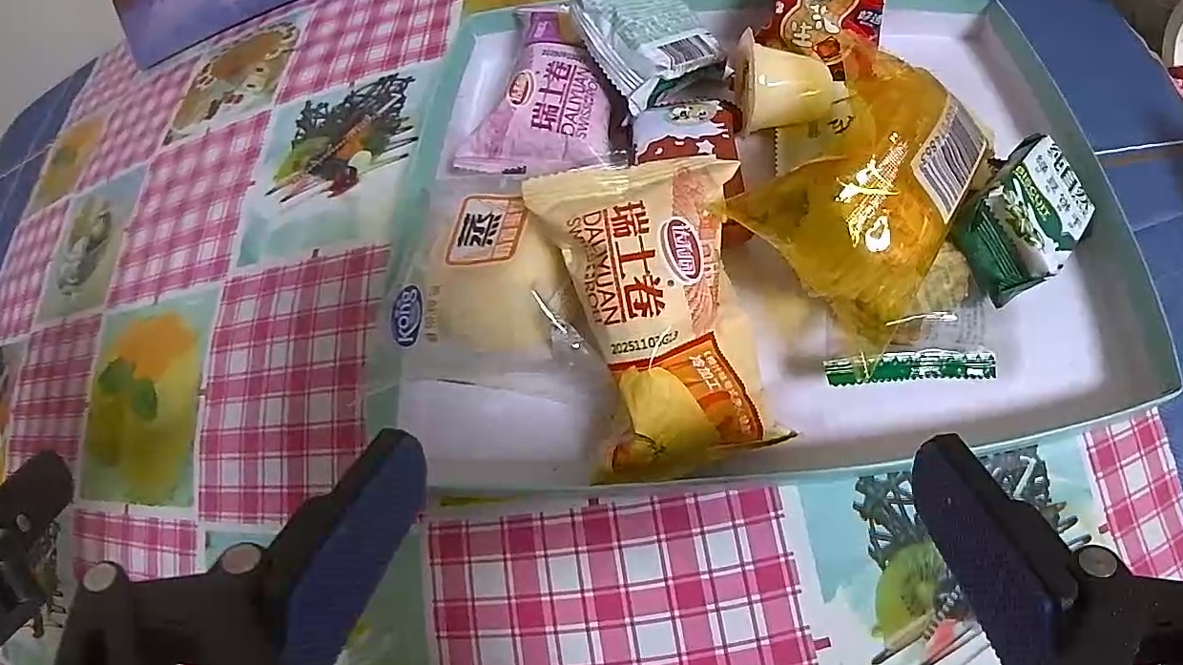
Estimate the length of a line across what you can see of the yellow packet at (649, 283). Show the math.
Real size ≈ 9.2 cm
Edges: (628, 169), (684, 471)
Apparent size = √((684 − 628)² + (471 − 169)²) = 307 px
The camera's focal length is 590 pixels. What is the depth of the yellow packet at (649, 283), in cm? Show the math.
Depth = focal length × real size ÷ apparent size = 590 × 9.2 ÷ 307 = 17.7 cm
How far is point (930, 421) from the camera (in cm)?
18.4
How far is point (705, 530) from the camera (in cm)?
17.4
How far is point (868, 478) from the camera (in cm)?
17.9
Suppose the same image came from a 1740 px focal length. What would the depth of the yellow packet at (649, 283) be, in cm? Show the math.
Depth = focal length × real size ÷ apparent size = 1740 × 9.2 ÷ 307 = 52.1 cm
